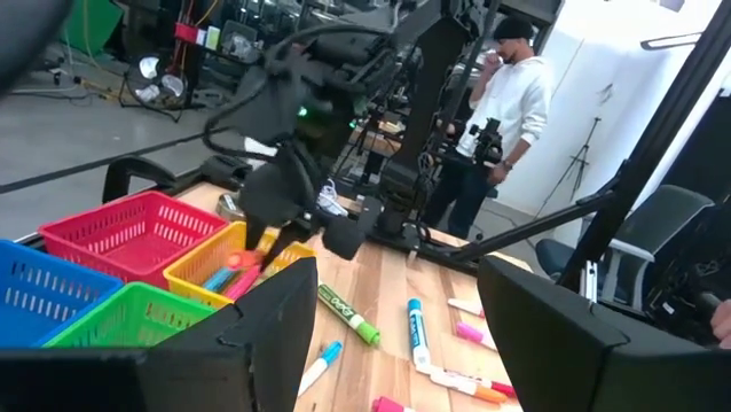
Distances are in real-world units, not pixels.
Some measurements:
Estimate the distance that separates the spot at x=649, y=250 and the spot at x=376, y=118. 152cm
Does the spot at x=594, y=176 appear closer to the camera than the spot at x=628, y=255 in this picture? no
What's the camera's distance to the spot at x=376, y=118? 196cm
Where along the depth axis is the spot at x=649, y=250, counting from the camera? 181cm
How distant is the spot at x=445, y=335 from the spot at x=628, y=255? 177cm
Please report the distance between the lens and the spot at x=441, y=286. 63cm
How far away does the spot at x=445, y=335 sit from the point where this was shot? 50cm
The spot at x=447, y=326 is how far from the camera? 52cm
